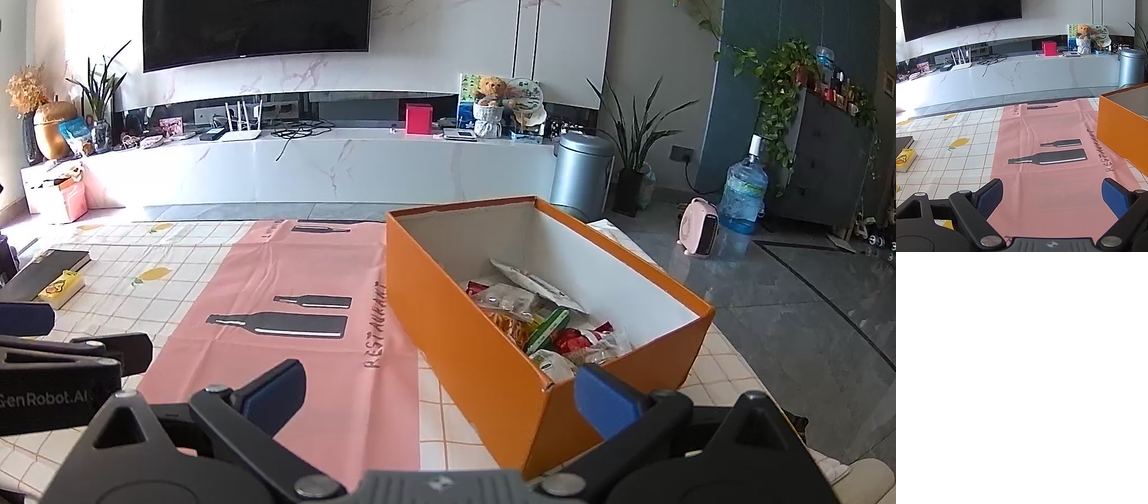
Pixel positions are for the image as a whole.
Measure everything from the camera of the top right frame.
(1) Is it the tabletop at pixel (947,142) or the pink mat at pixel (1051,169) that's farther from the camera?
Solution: the tabletop
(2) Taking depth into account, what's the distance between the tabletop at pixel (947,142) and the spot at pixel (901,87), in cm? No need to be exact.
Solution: approx. 164cm
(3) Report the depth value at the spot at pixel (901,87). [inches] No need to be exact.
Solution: approx. 70in
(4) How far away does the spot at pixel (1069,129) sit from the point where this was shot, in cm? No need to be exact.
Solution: approx. 53cm
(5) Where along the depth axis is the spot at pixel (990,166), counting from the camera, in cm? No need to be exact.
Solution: approx. 44cm
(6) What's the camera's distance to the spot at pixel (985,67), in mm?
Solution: approx. 1729mm
